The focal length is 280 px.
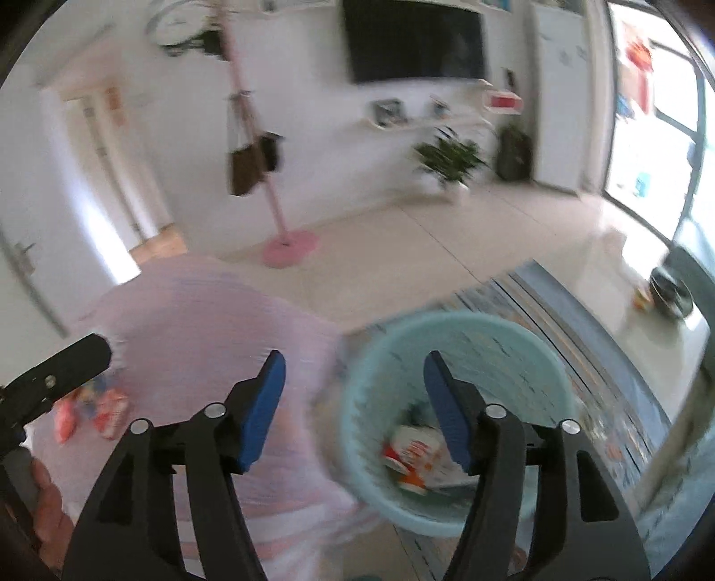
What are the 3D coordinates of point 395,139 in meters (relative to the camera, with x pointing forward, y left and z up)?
(1.613, -0.254, 1.004)

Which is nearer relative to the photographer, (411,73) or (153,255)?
(411,73)

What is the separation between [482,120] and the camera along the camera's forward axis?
1.611 meters

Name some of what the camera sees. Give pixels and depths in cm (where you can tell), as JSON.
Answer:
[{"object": "wall television", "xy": [415, 40]}, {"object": "pink-clothed round table", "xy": [201, 339], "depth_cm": 25.6}, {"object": "light blue woven bin", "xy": [455, 352], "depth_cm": 35.8}, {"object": "potted plant", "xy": [452, 161], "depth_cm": 156.7}, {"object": "pink coat stand", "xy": [286, 241], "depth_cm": 164.8}, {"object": "patterned rug", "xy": [603, 402]}]

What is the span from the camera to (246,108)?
1.057 m

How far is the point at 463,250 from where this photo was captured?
1436 millimetres

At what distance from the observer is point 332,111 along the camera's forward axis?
1.383 m

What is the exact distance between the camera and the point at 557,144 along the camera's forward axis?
5.125 ft

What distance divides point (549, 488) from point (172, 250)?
2.781m

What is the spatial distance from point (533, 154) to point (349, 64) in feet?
5.501

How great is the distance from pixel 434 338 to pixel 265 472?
0.261m

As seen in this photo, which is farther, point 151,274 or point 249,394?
point 151,274

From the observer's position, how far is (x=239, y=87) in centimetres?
97.5

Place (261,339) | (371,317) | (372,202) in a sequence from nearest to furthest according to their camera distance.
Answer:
(261,339) < (371,317) < (372,202)

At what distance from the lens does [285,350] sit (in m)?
0.239

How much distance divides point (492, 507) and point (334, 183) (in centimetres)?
182.2

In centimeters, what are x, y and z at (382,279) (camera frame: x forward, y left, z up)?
(135.6, -12.6, 5.6)

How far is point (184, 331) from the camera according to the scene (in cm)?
26.9
